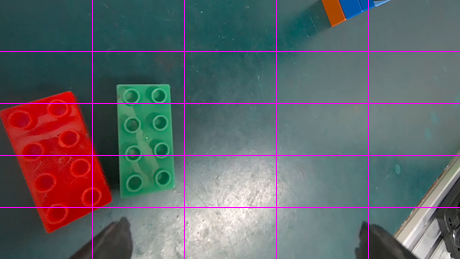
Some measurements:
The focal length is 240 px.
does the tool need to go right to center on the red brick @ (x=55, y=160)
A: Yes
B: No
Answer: B: No
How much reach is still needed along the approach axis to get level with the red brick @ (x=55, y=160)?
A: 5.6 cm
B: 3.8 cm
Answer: B: 3.8 cm
